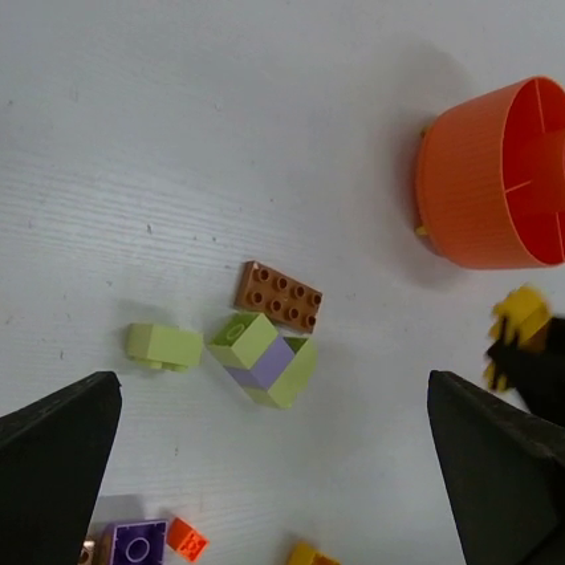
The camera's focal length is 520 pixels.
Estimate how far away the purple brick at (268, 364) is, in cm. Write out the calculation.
Real size ≈ 4.1 cm
Edges: (237, 383), (292, 351)
Apparent size = √((292 - 237)² + (383 - 351)²) = 64 px
Distance = focal length · real size / apparent size = 520 · 4.1 / 64 = 33.3 cm
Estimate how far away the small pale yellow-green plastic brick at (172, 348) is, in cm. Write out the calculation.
Real size ≈ 4.4 cm
Edges: (126, 342), (201, 352)
Apparent size = √((201 - 126)² + (352 - 342)²) = 76 px
Distance = focal length · real size / apparent size = 520 · 4.4 / 76 = 30.1 cm
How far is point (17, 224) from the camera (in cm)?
26.4
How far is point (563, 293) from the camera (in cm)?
62.7
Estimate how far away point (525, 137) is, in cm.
41.9
